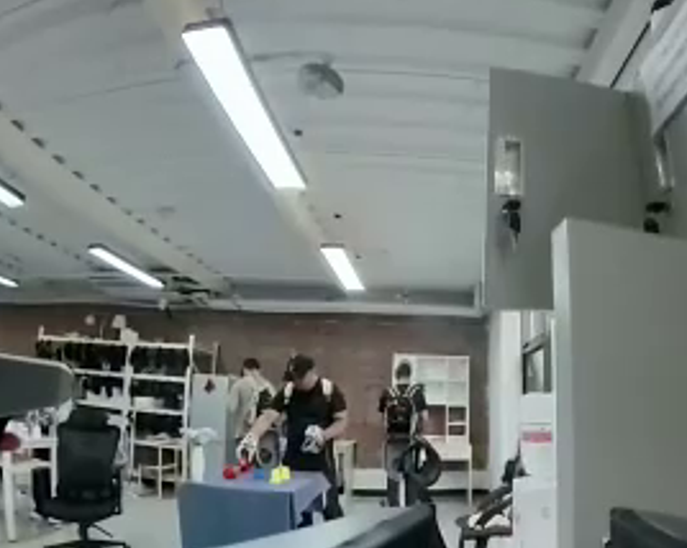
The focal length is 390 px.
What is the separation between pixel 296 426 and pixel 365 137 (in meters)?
2.134

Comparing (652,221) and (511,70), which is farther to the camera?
(511,70)

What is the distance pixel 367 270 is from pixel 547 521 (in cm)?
366.8

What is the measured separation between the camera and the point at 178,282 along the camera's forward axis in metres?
5.519

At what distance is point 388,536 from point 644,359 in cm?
13.7

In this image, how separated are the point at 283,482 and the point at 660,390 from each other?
2650mm

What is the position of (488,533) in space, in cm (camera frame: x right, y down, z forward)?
(59.8, 126.7, 154.9)

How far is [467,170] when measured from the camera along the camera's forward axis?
105.08 inches

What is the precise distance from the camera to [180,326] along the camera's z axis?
5.984 metres

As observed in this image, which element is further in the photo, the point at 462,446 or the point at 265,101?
the point at 462,446

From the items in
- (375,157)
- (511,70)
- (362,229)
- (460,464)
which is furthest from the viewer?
(460,464)

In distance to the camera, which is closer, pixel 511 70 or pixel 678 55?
pixel 678 55

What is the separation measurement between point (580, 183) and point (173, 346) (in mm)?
5734

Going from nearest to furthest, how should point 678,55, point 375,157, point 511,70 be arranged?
point 678,55, point 511,70, point 375,157

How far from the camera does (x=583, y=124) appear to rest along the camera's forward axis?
1.716 feet

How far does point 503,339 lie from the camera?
4.128 m

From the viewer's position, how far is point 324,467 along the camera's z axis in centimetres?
283.9

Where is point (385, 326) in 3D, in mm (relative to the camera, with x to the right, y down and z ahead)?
(544, 702, 5295)

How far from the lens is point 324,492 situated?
2.778m

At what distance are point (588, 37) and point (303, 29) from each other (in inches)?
52.43

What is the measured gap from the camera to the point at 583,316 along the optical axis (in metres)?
0.140

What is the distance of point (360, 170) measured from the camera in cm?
293.6

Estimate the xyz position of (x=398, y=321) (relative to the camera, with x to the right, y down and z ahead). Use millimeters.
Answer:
(716, 635, 5276)
